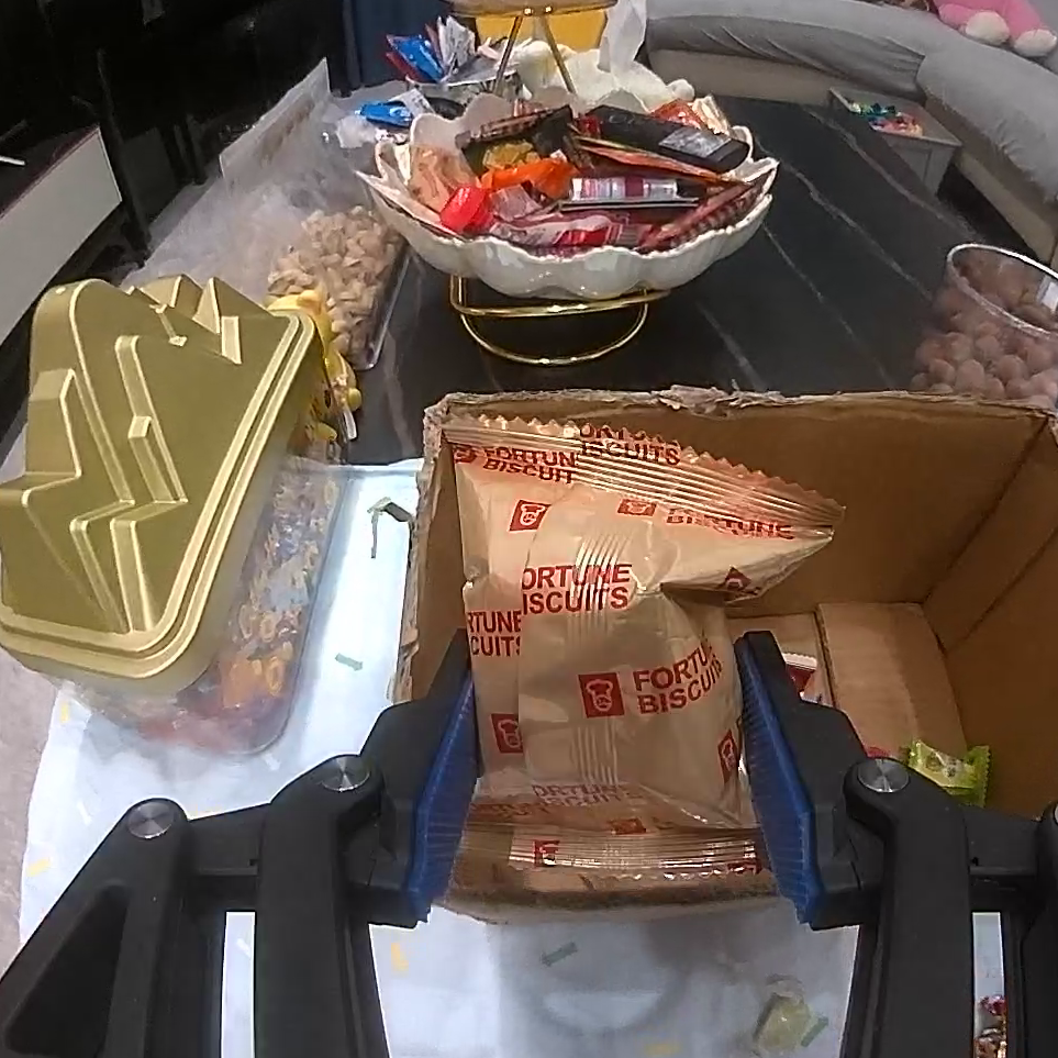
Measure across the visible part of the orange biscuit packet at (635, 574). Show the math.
True size ~ 6.3 cm
Edge pixels: (621, 821), (644, 435)
Apparent size = sqrt((644 - 621)**2 + (821 - 435)**2) = 387 px
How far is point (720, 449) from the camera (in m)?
0.229
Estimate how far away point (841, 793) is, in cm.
7.2
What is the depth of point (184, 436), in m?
0.232
